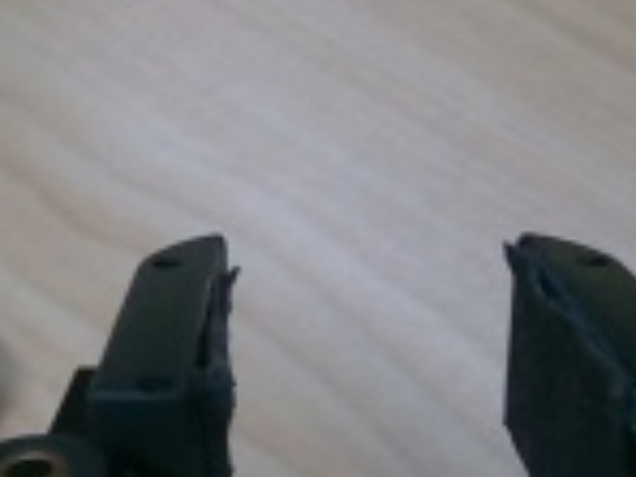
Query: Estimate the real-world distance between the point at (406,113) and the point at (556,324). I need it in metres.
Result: about 0.126 metres
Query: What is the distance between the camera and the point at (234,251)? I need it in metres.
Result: about 0.193 metres
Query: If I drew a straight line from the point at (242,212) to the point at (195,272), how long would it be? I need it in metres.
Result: about 0.103 metres
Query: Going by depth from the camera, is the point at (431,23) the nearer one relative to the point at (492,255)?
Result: nope
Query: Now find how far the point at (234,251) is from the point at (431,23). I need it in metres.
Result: about 0.074 metres
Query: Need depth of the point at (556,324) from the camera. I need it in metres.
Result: about 0.087 metres
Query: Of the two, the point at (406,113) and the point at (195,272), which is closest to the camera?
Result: the point at (195,272)
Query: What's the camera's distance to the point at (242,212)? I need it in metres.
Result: about 0.197 metres
